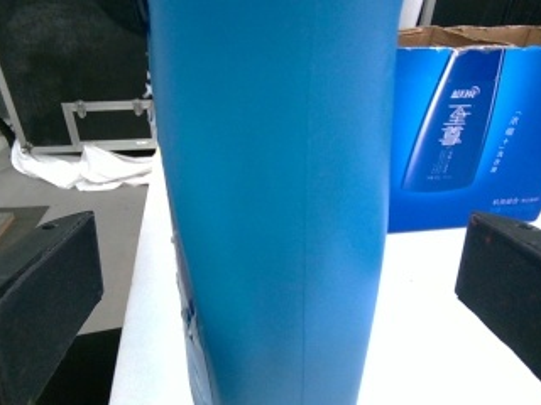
[request] What's the length of the vector from the carton seen at (489,127) to pixel (103,316)?
[reply] about 1109 millimetres
